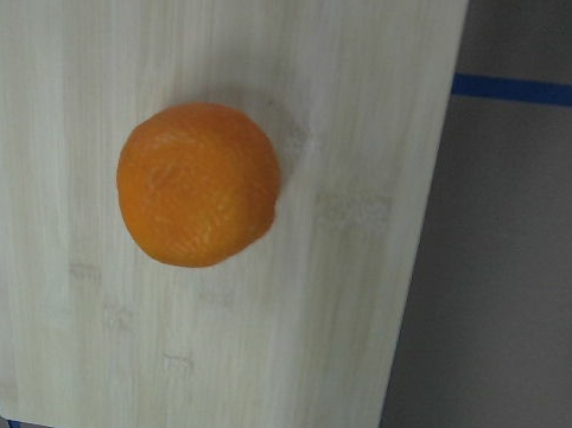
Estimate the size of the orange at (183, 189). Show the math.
Physical span: about 6.7 cm
Edges: (123, 220), (271, 146)
Span in the image = sqrt((271 - 123)^2 + (220 - 146)^2) = 165 px
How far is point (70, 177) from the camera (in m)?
0.261
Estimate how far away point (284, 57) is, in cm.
22.7
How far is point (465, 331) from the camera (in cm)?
30.9
